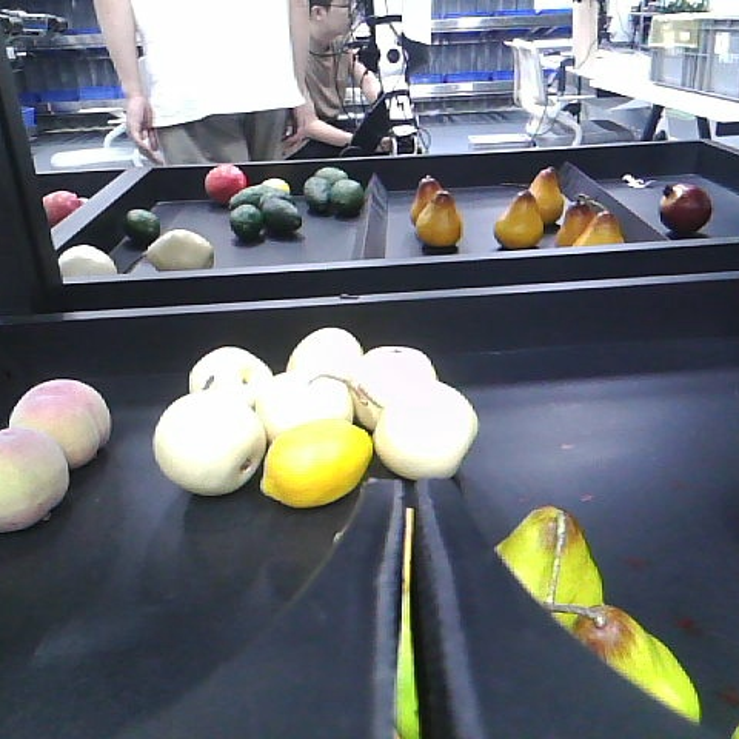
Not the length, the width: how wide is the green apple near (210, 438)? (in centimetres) 8.3 centimetres.
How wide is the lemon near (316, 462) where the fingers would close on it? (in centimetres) 8.1 centimetres.
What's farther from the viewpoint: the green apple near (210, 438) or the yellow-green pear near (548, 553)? The green apple.
